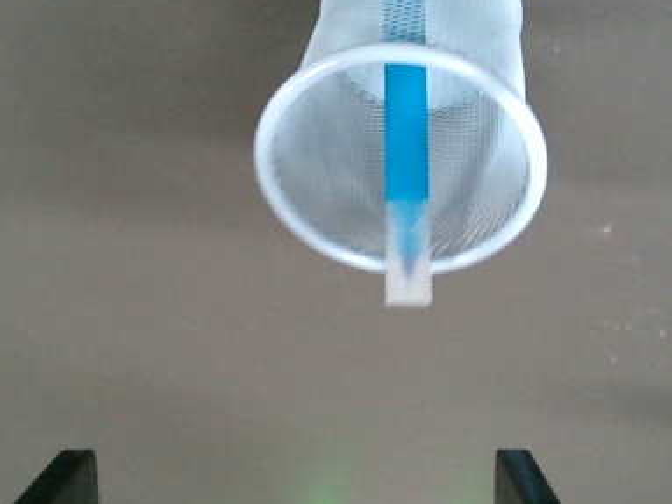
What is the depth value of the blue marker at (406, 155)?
9.0 inches
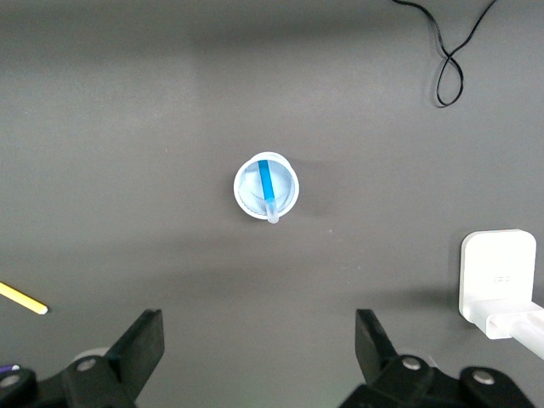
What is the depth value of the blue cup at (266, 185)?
19.2 inches
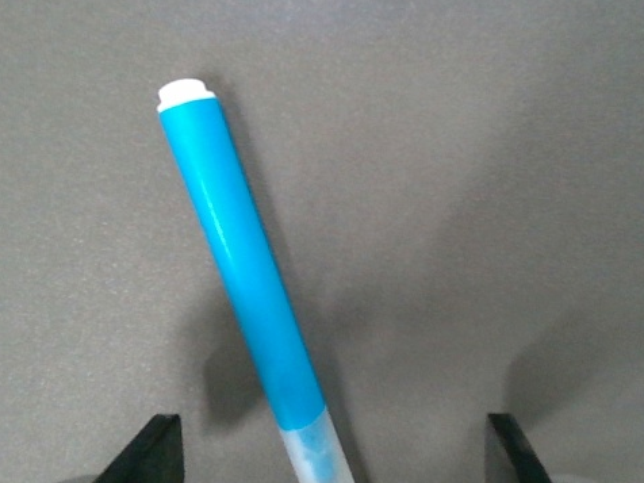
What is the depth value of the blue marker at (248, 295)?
5.6 inches
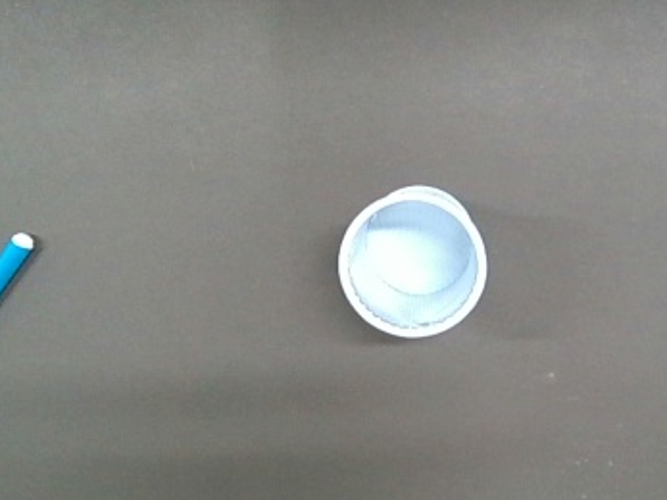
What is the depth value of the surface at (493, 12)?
20.8 inches
